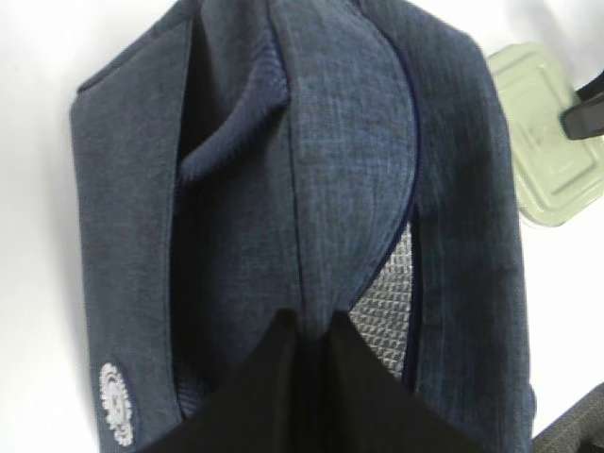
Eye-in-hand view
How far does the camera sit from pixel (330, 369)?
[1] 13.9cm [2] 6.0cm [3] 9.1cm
3
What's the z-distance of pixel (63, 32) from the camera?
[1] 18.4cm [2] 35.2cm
2
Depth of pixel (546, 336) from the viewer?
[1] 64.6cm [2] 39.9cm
2
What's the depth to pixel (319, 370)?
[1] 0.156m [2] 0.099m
2
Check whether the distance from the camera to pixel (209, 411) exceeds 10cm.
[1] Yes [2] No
2
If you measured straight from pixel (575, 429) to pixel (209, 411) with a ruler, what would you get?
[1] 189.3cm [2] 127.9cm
2
